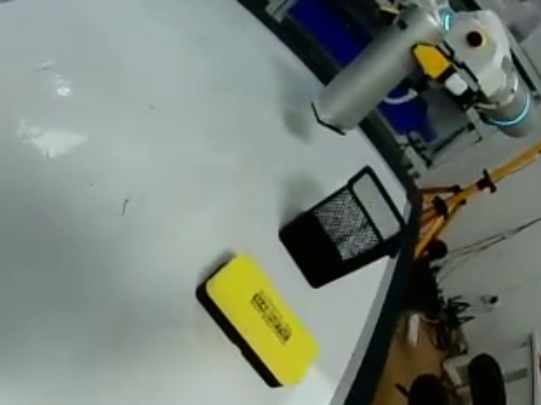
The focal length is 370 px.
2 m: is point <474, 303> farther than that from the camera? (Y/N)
Y

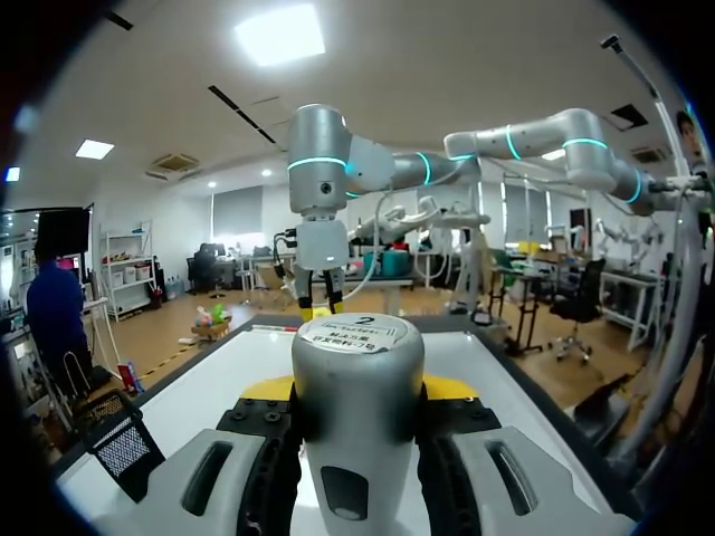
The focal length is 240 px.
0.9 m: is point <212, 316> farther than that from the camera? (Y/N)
Y

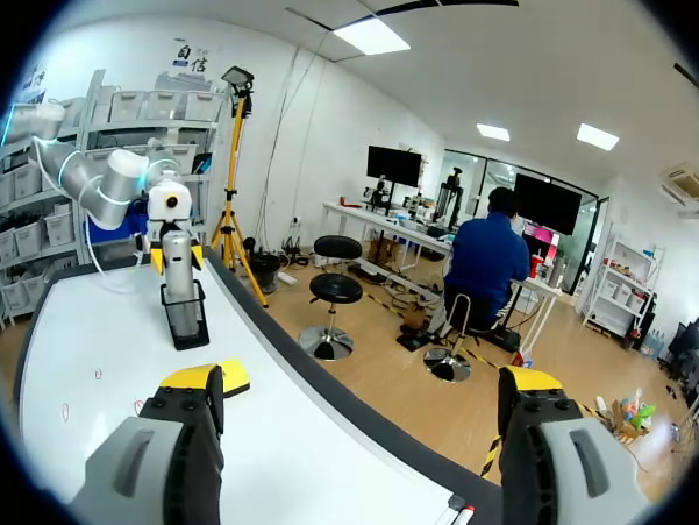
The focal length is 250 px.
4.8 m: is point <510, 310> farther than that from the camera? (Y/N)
N

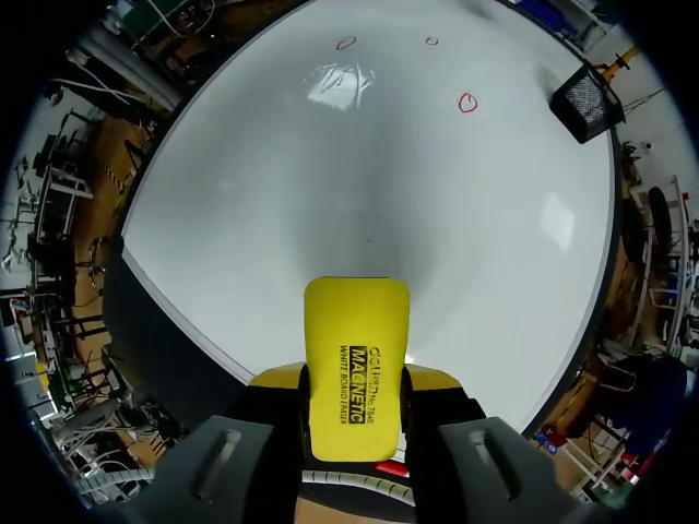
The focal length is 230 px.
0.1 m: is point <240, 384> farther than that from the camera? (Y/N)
Y

